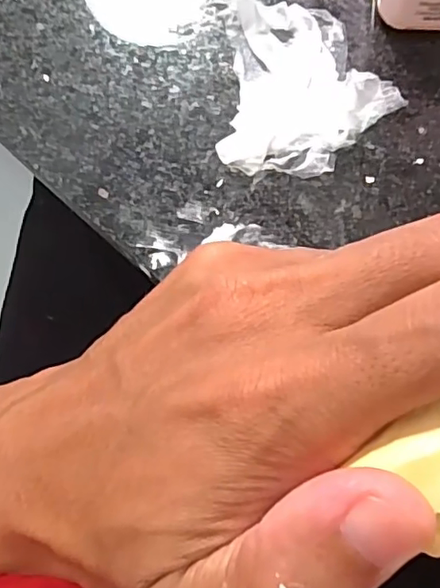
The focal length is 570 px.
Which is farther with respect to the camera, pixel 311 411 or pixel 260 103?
pixel 260 103

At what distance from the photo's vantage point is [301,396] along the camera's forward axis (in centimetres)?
9.7

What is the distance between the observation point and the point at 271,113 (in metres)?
0.175

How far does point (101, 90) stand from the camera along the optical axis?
0.602ft

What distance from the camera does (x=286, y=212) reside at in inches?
6.74

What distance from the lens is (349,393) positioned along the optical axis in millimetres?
94

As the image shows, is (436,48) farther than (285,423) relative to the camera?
Yes

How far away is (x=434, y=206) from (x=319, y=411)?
0.097m

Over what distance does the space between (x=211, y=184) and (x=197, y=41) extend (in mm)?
47

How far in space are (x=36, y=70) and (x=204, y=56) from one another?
5.4 cm

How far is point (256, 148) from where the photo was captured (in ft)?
0.567

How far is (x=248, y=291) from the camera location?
115mm

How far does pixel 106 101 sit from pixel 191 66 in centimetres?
2.9

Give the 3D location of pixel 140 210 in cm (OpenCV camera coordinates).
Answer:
(-2.4, -2.5, 17.6)

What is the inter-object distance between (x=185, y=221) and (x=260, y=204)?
23mm

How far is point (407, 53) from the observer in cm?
17.5

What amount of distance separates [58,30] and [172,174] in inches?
2.45

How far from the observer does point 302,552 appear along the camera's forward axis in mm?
87

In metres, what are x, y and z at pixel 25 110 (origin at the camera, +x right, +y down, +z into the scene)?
(-0.062, -0.058, 0.184)

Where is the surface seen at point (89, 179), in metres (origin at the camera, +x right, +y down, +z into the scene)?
(-0.040, -0.036, 0.179)

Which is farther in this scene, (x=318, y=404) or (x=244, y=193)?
(x=244, y=193)
